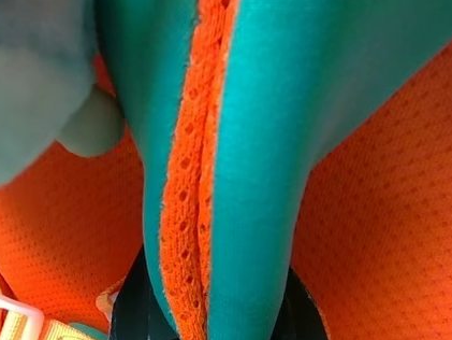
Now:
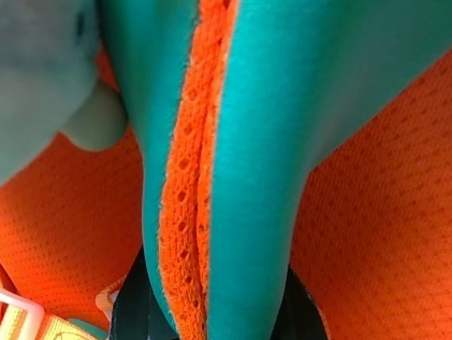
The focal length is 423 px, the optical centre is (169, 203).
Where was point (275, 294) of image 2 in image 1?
on the gripper
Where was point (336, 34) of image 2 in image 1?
on the gripper
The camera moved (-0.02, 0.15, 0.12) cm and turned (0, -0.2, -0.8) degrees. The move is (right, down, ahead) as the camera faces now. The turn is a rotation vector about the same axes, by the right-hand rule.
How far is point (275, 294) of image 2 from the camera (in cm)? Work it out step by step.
In image 1: it moves with the camera, so can't triangulate
Depth: about 7.1 cm
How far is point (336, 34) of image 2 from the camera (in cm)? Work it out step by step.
In image 1: it moves with the camera, so can't triangulate
Depth: about 5.3 cm
